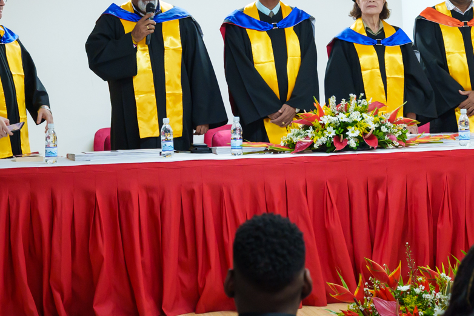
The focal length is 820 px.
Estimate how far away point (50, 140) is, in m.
4.285
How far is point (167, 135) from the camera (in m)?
4.305
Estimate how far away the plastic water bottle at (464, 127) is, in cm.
461.1
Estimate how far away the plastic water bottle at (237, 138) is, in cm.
442.2
